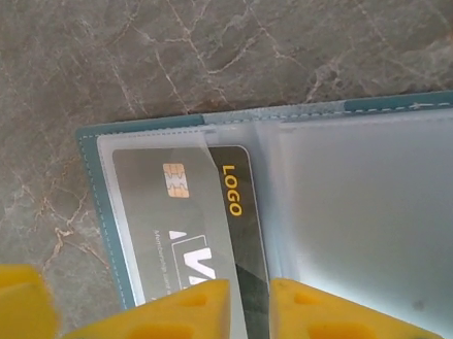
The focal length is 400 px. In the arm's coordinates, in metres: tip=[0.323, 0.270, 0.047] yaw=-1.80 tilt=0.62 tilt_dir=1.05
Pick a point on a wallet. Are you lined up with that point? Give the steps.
Wallet: at (422, 207)
Going straight down, the gripper lands at: (290, 258)
Offset right in the picture ≈ 0.031 m
Offset up in the picture ≈ 0.023 m
Picture right, in the arm's axes = (cos(yaw), sin(yaw)) = (cos(-1.80), sin(-1.80)) = (-0.227, -0.974)
Picture up, in the arm's axes = (-sin(yaw), cos(yaw)) = (0.974, -0.227)
Move = offset right × picture right + offset up × picture up = 0.031 × (-0.227, -0.974) + 0.023 × (0.974, -0.227) = (0.015, -0.035) m
Goal = tip + move = (0.323, 0.270) + (0.015, -0.035) = (0.338, 0.235) m
Distance to move = √(0.015² + (-0.035)²) = 0.038 m
Lined up (within 0.02 m)? 0.038 ≥ 0.02, so no
